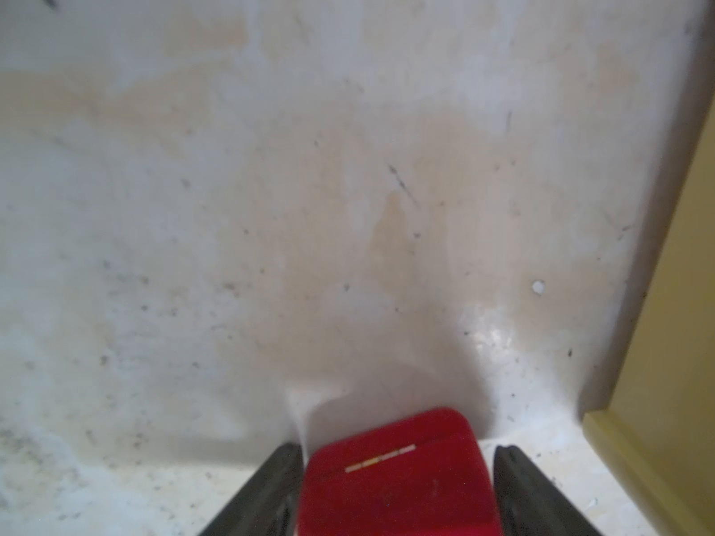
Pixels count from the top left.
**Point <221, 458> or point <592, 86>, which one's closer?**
Point <592, 86>.

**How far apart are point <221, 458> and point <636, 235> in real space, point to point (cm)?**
13.1 cm.

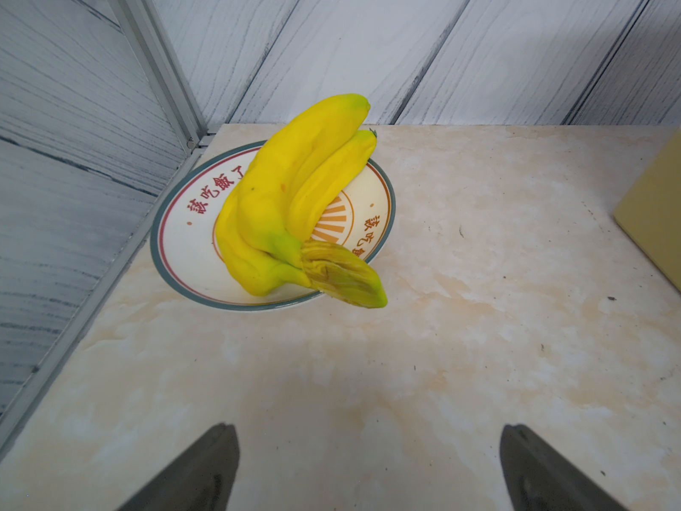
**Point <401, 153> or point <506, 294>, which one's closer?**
Point <506, 294>.

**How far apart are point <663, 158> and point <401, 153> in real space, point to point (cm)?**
21.6 cm.

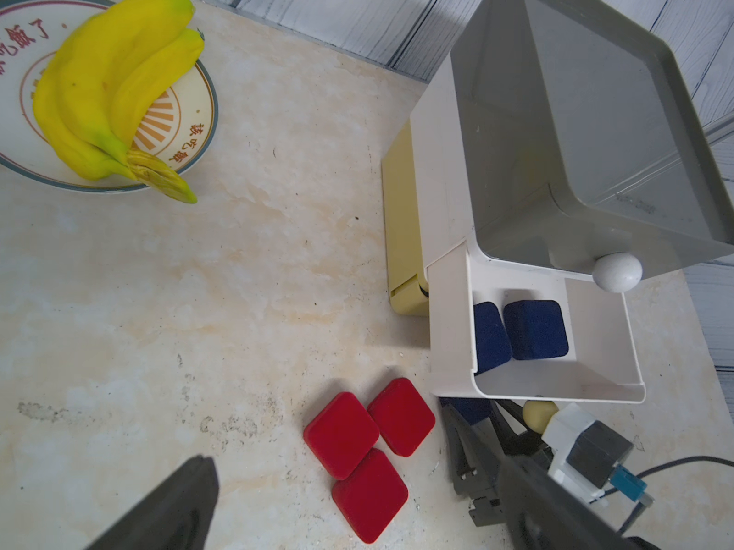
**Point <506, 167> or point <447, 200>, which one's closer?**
Point <506, 167>.

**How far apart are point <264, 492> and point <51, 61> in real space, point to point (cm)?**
36.7 cm.

